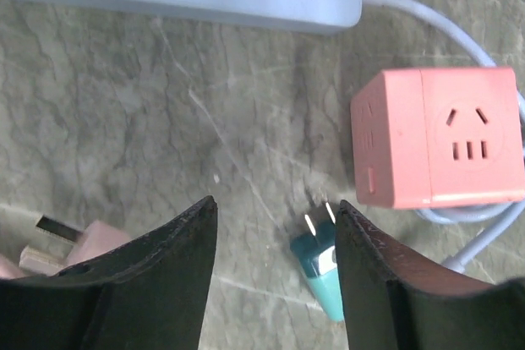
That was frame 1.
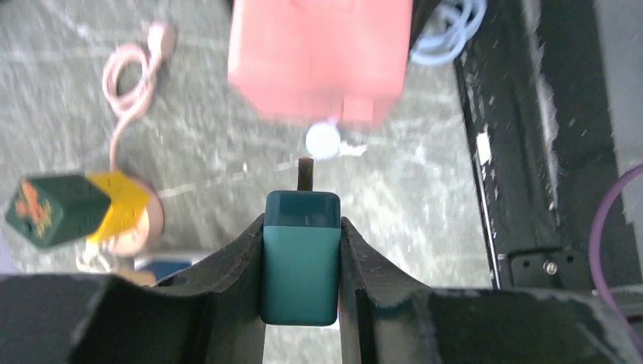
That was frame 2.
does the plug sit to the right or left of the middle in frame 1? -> Right
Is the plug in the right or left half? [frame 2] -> Left
